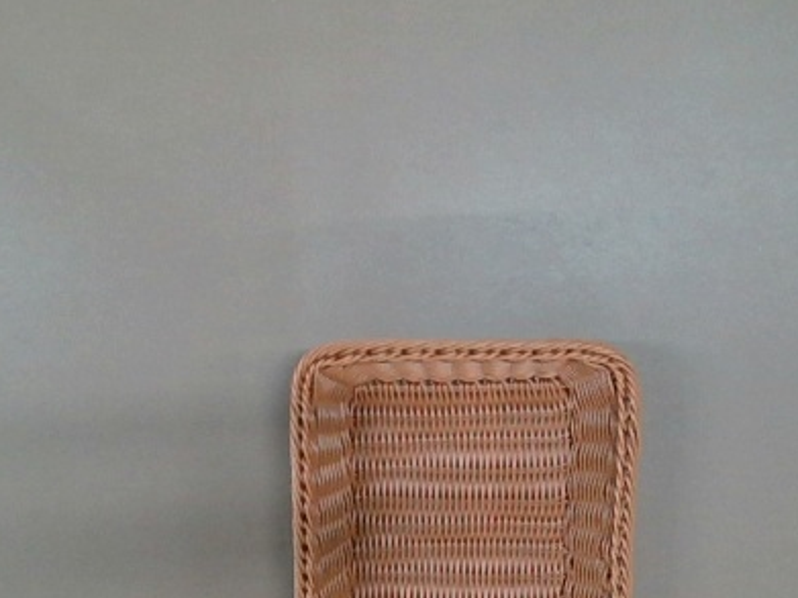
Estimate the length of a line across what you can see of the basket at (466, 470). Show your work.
Physical span ≈ 23.7 cm
Edge pixels: (296, 566), (629, 566)
Span in pixels = 629 - 296 = 333 px
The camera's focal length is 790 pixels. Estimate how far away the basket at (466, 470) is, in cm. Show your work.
Depth = focal length · physical span / span in pixels = 790 · 23.7 / 333 = 56.2 cm
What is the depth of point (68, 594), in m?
0.621
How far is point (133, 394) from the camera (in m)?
0.599
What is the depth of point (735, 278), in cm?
58.2
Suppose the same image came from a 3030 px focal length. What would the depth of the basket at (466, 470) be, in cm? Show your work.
Depth = focal length · physical span / span in pixels = 3030 · 23.7 / 333 = 215.6 cm
